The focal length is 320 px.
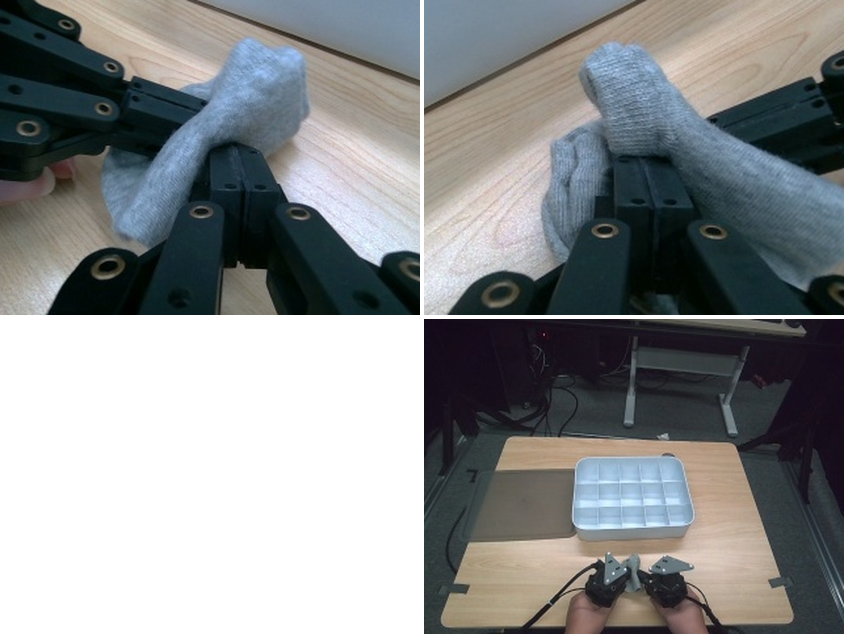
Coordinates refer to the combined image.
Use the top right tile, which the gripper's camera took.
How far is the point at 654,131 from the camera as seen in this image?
8.4 centimetres

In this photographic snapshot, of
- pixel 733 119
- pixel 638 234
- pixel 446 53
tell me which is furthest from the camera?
pixel 446 53

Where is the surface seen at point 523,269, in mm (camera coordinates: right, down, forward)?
(-35, 36, 101)

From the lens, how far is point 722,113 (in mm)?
104

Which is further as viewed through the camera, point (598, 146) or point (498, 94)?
point (498, 94)

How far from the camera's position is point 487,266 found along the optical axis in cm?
10.0

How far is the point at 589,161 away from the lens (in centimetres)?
9.8

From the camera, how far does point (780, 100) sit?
0.312 ft

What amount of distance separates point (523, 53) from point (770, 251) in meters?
0.134

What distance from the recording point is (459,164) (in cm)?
12.1

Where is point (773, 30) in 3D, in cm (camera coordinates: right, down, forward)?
(8.3, -7.6, 20.0)

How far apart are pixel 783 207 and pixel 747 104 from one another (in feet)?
0.124

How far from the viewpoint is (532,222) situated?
0.111 m

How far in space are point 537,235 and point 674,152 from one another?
0.056m

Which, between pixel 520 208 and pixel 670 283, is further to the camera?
pixel 520 208

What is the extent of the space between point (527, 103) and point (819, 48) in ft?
0.549

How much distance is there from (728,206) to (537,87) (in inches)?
4.20

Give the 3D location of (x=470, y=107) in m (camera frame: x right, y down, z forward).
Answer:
(-0.073, -0.022, 0.138)

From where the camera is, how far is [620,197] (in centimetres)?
7.3

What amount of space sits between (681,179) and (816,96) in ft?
0.138

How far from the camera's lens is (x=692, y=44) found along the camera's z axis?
0.183m

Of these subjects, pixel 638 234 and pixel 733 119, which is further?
pixel 733 119

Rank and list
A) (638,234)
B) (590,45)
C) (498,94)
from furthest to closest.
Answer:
(590,45) > (498,94) > (638,234)
